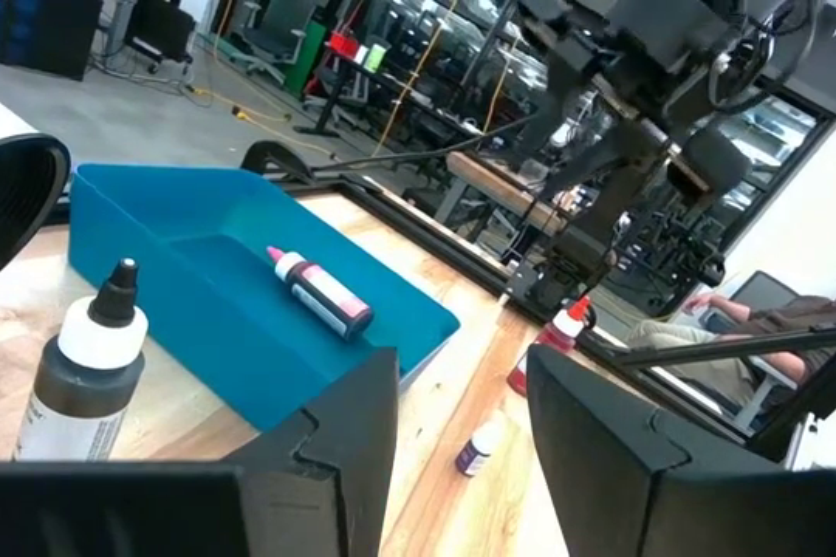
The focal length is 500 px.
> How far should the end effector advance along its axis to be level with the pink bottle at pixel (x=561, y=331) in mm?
I'd say 366mm.
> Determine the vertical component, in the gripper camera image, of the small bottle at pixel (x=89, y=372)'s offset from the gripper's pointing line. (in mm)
Roughly 36mm down.
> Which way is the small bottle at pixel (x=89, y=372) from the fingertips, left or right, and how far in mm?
Close to 130mm to the left.
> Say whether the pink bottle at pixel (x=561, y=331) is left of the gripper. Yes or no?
no
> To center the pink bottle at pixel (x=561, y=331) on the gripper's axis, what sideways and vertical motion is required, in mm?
Move the gripper 130mm to the right and 163mm down.
